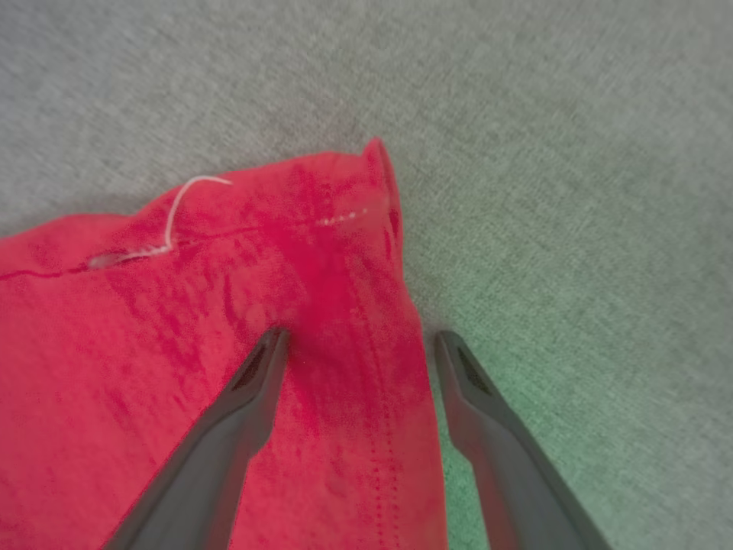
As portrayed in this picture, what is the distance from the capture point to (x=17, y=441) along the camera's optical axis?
0.104 m

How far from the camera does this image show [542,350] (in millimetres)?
105

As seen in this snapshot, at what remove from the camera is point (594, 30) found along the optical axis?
103mm

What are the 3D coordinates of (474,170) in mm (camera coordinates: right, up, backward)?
(29, 28, -101)

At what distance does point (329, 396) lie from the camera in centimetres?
10.3

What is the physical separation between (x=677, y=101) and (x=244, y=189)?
121 mm

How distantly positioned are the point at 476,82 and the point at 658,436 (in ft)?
0.368

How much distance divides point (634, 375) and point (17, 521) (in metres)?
0.186

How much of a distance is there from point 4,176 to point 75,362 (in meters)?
0.054

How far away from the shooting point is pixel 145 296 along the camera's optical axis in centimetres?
10.0

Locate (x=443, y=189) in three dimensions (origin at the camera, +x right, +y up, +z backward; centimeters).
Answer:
(2.0, 2.3, -10.1)

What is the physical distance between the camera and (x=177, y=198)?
9.8 centimetres

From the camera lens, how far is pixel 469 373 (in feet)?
0.287

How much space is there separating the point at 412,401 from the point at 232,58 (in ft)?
0.333

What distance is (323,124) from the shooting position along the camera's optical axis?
0.099 m

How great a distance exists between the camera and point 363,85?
9.9cm

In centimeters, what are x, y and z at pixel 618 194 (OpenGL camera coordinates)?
(6.9, 2.2, -10.5)

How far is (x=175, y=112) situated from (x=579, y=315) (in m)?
0.121
